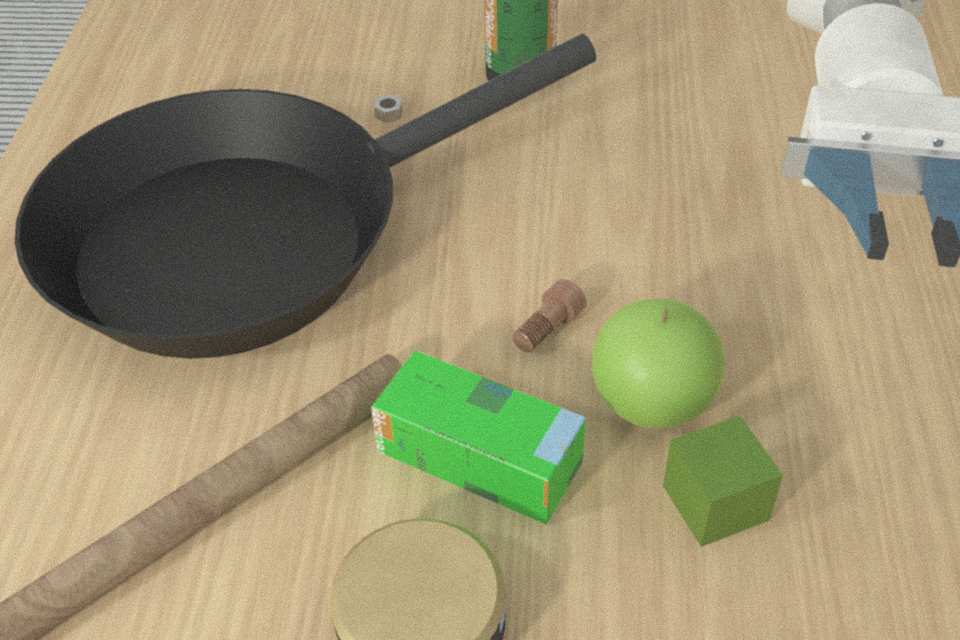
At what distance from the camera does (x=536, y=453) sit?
0.592 m

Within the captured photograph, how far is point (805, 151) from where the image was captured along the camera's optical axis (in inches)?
21.99

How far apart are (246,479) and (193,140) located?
0.307 m

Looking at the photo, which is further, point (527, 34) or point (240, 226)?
point (527, 34)

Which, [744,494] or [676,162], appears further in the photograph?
[676,162]

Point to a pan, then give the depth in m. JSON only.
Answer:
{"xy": [230, 210], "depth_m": 0.785}

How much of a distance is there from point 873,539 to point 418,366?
261mm

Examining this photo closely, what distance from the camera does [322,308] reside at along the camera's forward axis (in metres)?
0.702

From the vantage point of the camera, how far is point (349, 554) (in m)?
0.563

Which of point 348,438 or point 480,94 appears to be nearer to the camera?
point 348,438

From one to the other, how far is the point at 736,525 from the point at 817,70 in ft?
0.843

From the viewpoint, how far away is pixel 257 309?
0.720m

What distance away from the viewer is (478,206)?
0.788 metres

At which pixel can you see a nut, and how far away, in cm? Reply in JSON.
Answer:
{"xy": [388, 108], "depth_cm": 86.5}

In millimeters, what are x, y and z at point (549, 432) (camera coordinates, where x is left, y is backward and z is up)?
(-37, -601, -59)

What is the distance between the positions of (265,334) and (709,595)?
29.6cm

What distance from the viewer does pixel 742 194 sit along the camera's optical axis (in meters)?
0.790

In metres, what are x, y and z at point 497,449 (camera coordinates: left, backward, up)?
(-0.009, -0.595, -0.068)

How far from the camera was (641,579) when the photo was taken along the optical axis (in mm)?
588
